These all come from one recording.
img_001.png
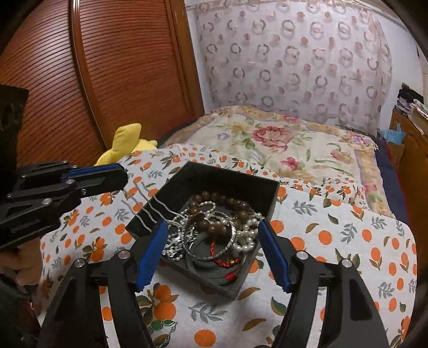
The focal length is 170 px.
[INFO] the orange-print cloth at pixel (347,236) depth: 155 millimeters
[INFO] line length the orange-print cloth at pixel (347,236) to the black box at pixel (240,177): 171 millimeters
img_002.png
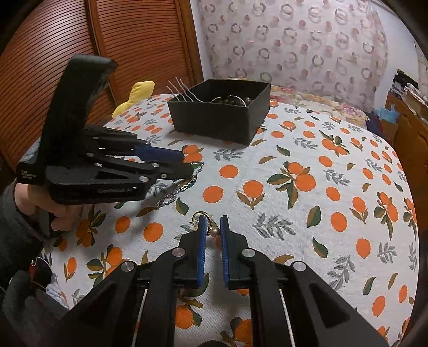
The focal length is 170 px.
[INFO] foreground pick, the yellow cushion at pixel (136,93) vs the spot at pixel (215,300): The spot at pixel (215,300)
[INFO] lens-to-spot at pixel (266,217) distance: 141 millimeters
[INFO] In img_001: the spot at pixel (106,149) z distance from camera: 758 millimeters
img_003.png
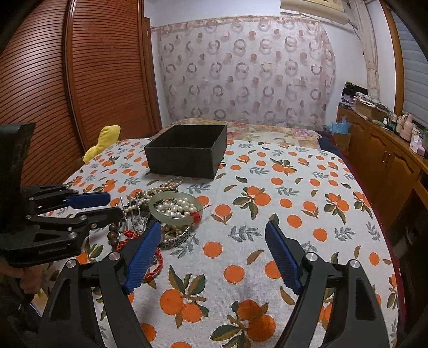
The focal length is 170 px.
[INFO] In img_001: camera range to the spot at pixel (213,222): 192 millimeters
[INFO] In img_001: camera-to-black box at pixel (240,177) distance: 195 millimeters
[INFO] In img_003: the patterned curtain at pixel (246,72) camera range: 1678 millimeters
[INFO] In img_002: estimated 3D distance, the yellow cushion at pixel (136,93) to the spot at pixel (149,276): 686 millimeters
